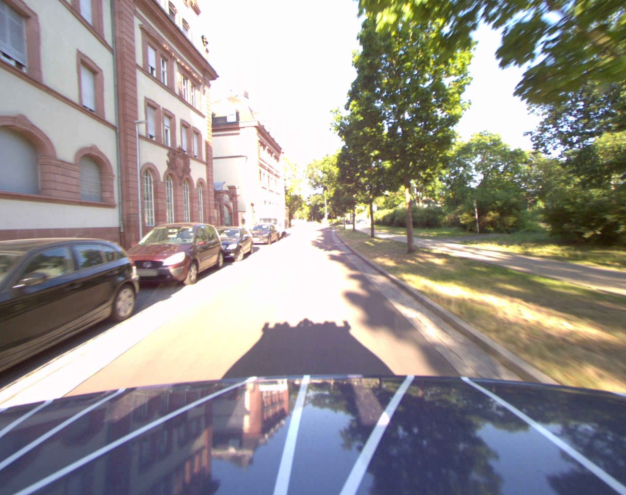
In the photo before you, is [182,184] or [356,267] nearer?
[356,267]

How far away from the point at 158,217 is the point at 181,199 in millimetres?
3081

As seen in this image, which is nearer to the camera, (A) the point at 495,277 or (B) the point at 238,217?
(A) the point at 495,277

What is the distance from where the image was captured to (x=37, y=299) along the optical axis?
342cm

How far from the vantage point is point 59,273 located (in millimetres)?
4096

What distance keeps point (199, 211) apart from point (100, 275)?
73.4 feet

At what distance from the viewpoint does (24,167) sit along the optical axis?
10.4 m

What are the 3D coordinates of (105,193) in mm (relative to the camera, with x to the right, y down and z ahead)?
(-10369, -2719, 14959)

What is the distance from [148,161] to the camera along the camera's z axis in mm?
17894

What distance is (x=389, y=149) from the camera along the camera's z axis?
1027cm

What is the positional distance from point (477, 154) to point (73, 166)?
76592 mm

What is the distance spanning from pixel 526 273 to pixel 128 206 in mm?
17541

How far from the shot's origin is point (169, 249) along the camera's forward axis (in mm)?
7987

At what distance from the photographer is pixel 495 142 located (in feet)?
224

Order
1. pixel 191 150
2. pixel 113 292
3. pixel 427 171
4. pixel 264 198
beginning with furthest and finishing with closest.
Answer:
pixel 264 198 → pixel 191 150 → pixel 427 171 → pixel 113 292

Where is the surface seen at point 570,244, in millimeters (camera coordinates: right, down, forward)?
(9330, -160, 11369)

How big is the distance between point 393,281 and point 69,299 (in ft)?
21.4

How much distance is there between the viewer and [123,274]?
515 centimetres

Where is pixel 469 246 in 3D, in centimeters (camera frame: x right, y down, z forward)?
(712, -8, 1423)

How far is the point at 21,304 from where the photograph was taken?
3273 mm

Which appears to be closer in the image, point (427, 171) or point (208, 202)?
point (427, 171)

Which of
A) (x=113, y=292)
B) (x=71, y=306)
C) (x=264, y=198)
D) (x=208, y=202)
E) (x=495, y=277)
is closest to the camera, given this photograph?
(x=71, y=306)

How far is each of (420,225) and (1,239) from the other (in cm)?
2716
